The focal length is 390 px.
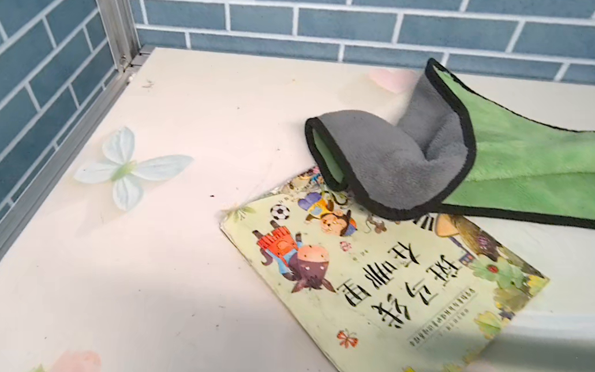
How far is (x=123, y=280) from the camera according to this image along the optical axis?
0.28m

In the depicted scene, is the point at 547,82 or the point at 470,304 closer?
the point at 470,304

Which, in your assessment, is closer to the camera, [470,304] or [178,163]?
[470,304]

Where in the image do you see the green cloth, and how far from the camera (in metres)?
[525, 173], 0.374 metres

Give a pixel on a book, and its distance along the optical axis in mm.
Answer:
(392,283), 301 mm

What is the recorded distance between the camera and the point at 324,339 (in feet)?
0.87

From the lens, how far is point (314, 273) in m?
0.30

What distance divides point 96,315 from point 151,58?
33.0 centimetres

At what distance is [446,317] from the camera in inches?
11.33

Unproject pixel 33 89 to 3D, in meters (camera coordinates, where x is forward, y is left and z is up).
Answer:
(0.395, 0.303, 0.103)

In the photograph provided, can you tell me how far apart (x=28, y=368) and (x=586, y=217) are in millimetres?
439

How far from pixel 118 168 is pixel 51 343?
16.0 cm

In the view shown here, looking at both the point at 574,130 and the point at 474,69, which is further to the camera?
the point at 474,69

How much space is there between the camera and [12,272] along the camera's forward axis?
0.28 m

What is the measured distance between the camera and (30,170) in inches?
15.81

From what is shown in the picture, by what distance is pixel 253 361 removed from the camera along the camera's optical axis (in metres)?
0.26

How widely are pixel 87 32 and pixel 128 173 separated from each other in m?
0.24

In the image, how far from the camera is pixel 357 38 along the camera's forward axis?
0.50m

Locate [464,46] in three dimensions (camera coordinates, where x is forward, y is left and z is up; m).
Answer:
(0.484, -0.185, 0.150)
